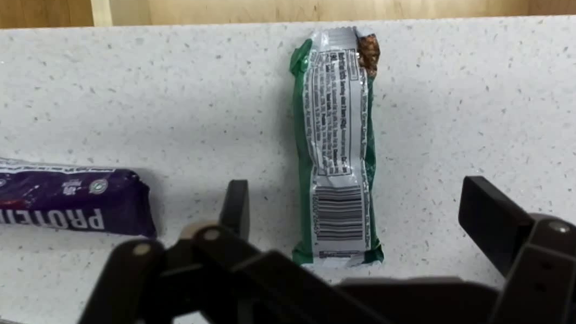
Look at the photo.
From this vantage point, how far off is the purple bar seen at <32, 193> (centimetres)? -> Depth: 20.7 cm.
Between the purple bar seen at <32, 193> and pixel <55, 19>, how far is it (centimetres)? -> About 99.3 cm.
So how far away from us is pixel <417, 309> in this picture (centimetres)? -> It's about 8.7 cm away.
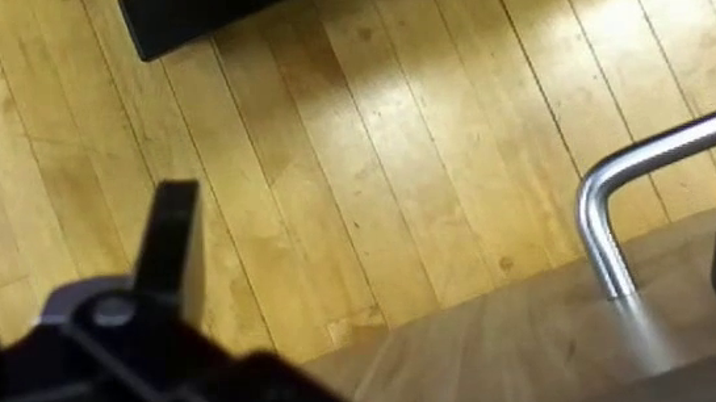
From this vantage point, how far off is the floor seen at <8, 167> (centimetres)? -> Depth: 103.9 cm.
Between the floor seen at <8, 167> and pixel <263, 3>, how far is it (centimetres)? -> About 35.4 cm.
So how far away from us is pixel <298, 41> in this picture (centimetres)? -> It's about 98.5 cm away.
